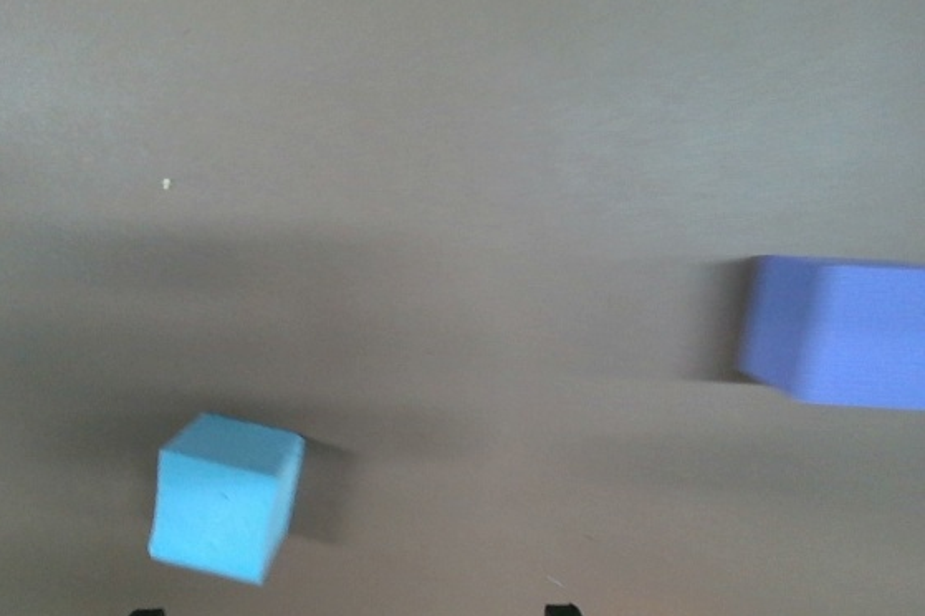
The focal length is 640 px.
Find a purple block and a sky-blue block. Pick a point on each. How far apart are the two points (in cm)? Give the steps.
Purple block: at (833, 330), depth: about 26.2 cm
Sky-blue block: at (225, 497), depth: about 30.2 cm
Gap in the image plane: about 27.2 cm
Depth gap = 30.2 - 26.2 = 4.0 cm
Straight-line distance = sqrt(gap in the image plane^2 + depth gap^2) = sqrt(27.2^2 + 4.0^2) = 27.5 cm
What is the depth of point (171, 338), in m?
0.355
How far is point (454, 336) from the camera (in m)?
0.341
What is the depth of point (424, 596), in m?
0.391
